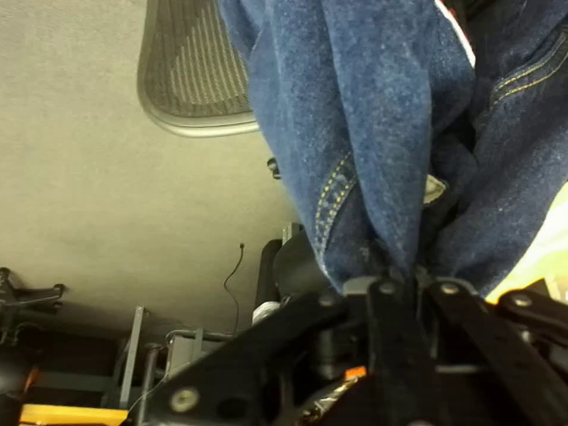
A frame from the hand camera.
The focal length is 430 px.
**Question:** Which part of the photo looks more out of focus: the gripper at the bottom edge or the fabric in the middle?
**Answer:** The gripper at the bottom

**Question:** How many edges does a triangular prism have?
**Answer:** A triangular prism has nine edges.

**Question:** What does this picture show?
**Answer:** A robot gripper is at a bundle of blue fabric with yellowish stitching, with a mesh-panelled object, a plain pale surface and assorted equipment in the background.

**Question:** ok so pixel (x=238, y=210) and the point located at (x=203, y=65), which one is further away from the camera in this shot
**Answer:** pixel (x=238, y=210)

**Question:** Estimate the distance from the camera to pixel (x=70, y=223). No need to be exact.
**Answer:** 2.6 m

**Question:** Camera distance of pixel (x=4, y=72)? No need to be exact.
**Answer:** 1.7 m

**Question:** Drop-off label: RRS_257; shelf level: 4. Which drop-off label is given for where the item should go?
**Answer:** The drop-off label given is RRS_257.

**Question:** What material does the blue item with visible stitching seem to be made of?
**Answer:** Denim

